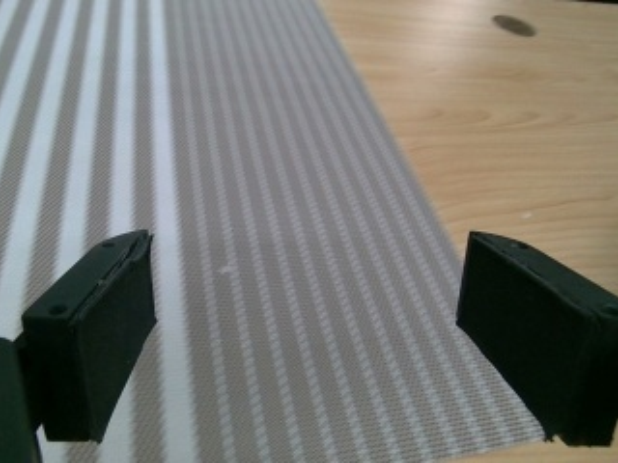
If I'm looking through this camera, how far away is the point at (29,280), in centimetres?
About 17.5 centimetres
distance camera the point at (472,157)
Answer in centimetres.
About 31.0 centimetres
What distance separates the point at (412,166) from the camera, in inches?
About 11.3 inches
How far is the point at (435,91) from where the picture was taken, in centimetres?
About 35.8 centimetres
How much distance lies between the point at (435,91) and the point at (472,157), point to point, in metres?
About 0.080 metres
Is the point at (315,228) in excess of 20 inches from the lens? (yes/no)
No
